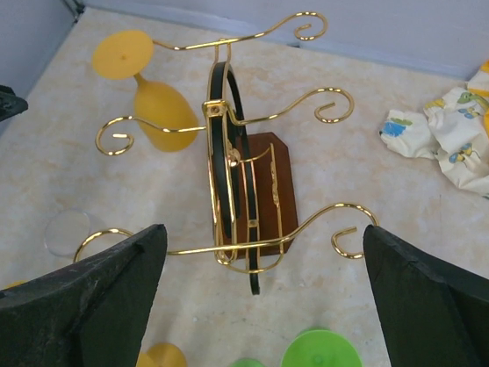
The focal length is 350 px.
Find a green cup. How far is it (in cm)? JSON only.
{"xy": [321, 360], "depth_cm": 34.9}
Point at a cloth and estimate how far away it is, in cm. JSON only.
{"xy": [487, 132], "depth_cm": 51.7}
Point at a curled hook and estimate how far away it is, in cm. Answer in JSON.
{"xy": [183, 130], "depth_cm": 48.7}
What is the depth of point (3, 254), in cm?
59.3
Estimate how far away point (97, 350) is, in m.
0.088
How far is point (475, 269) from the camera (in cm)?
51.3
